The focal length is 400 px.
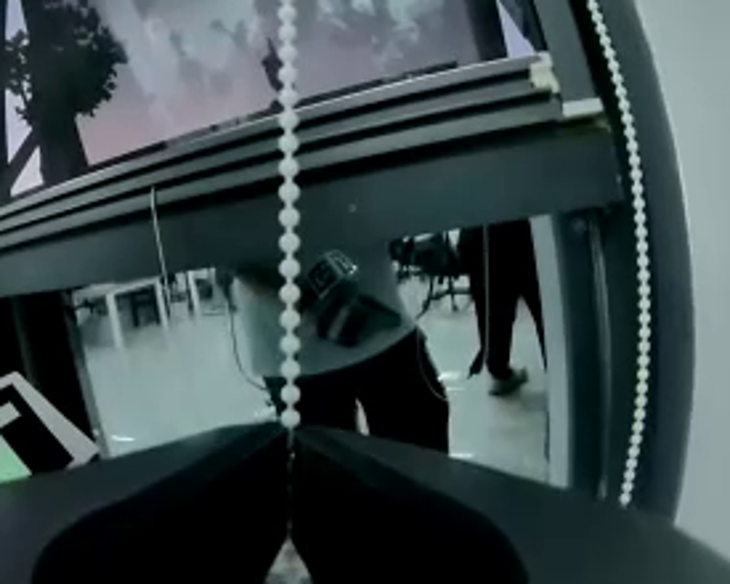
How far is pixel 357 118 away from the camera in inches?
12.85

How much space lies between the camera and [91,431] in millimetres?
654

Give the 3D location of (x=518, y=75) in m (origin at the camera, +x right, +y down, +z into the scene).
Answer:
(0.132, -0.173, 0.298)

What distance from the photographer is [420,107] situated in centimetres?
31.4

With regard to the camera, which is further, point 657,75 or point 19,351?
point 19,351

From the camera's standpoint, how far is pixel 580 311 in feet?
1.548

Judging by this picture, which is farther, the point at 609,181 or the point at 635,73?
the point at 609,181

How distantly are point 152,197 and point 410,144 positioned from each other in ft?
0.846

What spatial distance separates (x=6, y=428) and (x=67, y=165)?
1.320 ft

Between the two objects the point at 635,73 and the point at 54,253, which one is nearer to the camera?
the point at 635,73

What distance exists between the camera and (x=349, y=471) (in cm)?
8.6

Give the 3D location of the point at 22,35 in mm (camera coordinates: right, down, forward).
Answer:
(-499, -371, 385)

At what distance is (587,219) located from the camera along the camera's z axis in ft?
1.314

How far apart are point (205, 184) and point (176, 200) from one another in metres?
0.038

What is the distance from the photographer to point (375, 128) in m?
0.318

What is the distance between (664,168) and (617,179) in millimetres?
49

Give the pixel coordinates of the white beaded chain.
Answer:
[288, 65]

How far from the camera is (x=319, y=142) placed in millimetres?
328
